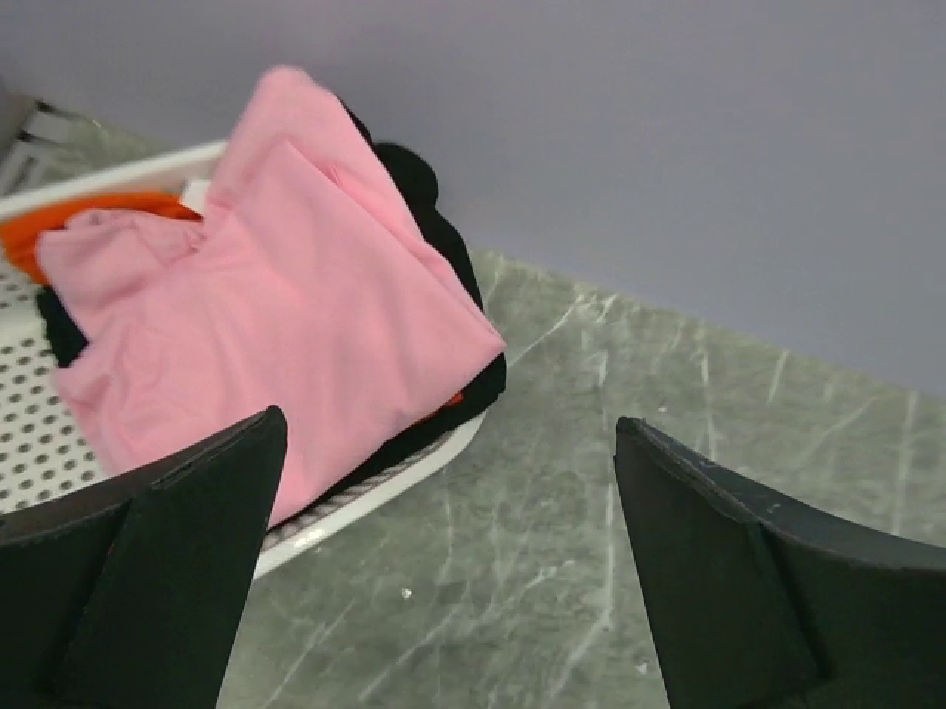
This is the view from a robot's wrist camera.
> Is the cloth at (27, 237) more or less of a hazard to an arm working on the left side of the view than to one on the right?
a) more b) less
a
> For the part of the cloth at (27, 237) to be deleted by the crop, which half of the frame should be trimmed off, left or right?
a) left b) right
a
